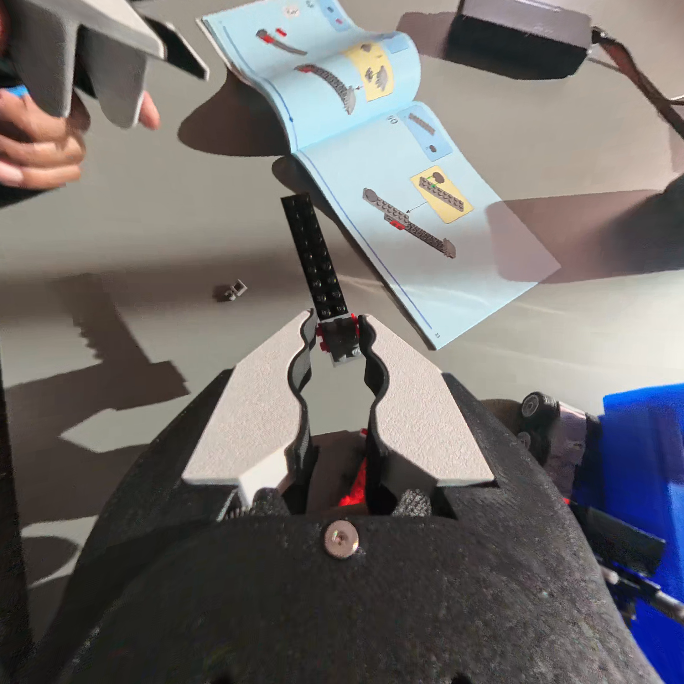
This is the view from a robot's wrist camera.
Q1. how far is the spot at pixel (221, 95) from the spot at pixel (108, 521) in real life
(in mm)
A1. 321

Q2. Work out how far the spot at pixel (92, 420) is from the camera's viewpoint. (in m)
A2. 0.170

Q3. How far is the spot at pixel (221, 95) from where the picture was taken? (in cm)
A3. 24.9

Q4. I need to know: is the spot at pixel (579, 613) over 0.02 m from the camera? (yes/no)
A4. yes

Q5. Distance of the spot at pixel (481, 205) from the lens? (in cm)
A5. 23.4

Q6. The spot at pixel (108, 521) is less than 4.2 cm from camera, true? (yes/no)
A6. no

